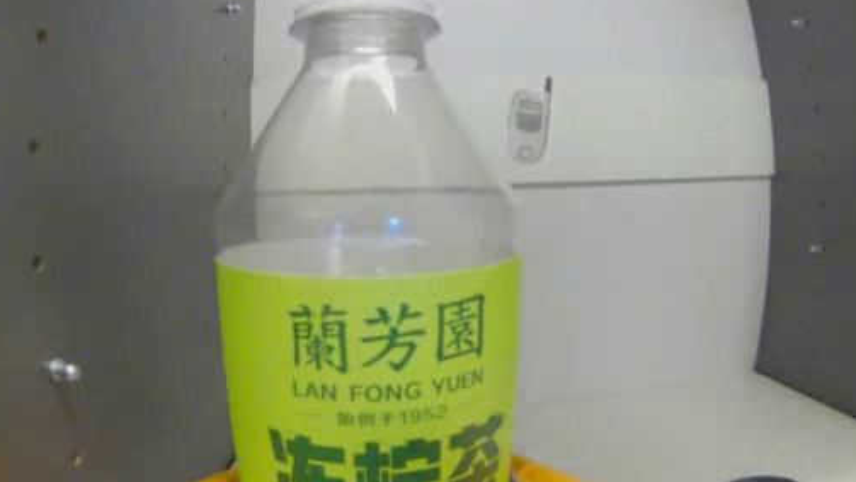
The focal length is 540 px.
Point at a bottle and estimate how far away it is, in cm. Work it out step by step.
Location: (366, 206)
Edges: (220, 317), (518, 317)
Span in the image = 518 - 220 = 298 px
Physical span: about 5.4 cm
Depth = focal length * physical span / span in the image = 540 * 5.4 / 298 = 9.8 cm
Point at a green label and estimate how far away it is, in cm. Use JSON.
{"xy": [366, 355], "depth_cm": 8.2}
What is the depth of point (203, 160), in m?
0.254
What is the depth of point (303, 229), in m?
0.089
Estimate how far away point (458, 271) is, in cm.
8.7
